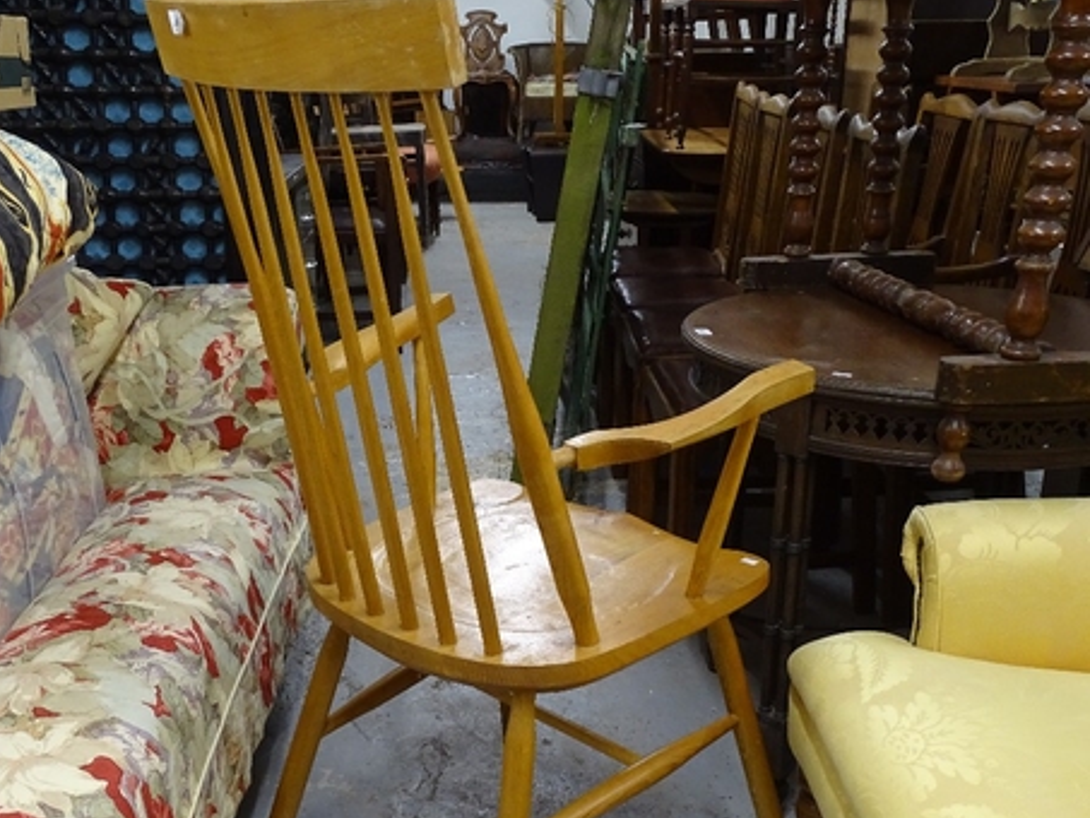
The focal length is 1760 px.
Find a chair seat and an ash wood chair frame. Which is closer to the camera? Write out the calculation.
Chair seat: pixel (532, 600), depth: about 181.0 cm
Ash wood chair frame: pixel (417, 479), depth: about 162.3 cm
Compare the depths: 162.3 < 181.0
Closer: ash wood chair frame
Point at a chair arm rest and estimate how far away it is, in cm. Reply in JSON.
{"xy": [691, 422], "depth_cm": 169.6}
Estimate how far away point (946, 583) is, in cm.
173.3
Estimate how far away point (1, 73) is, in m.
1.940
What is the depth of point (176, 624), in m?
1.826
